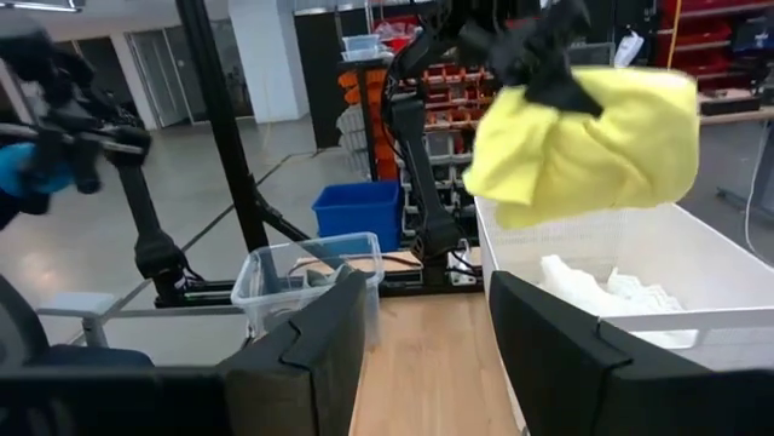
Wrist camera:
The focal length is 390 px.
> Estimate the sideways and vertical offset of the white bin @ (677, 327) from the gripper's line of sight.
That's 28.5 cm to the right and 18.7 cm down.
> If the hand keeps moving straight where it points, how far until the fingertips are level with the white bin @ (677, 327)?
About 23.8 cm, forward only.
